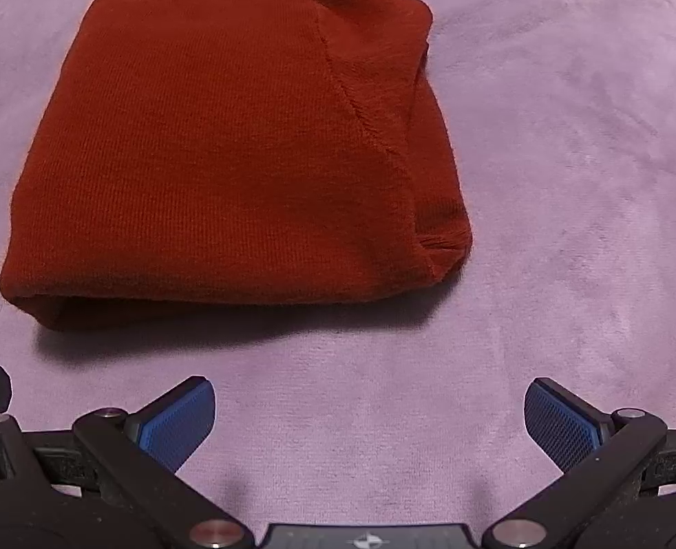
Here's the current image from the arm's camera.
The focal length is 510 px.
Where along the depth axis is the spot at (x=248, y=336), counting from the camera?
About 0.228 metres.
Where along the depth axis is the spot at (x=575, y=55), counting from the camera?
About 0.321 metres.
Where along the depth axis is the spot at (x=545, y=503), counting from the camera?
About 0.062 metres.
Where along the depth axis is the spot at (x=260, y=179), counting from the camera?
About 0.211 metres.
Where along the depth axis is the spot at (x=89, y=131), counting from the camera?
About 0.216 metres.
